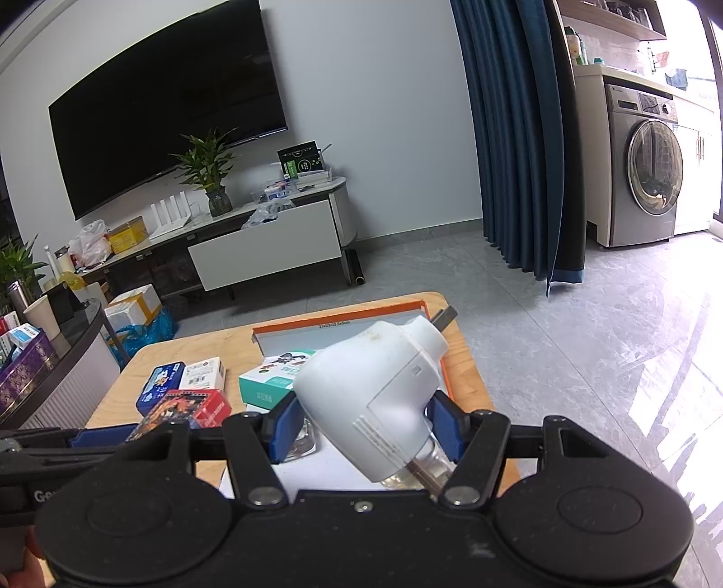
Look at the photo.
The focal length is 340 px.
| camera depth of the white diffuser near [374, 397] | 0.1 m |
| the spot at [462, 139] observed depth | 1.5 m |
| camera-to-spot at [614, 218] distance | 1.2 m |
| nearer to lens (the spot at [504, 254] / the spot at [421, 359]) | the spot at [421, 359] |
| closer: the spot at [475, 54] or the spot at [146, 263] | the spot at [475, 54] |
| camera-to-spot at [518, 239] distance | 1.3 m |
